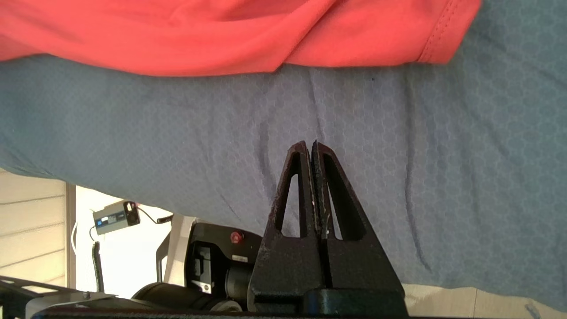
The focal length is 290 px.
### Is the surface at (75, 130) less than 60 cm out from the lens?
Yes.

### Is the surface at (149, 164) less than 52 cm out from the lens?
Yes.

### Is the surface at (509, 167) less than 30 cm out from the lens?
Yes.

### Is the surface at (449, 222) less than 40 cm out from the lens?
Yes.

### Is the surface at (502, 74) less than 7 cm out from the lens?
No.

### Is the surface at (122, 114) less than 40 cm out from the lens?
Yes.

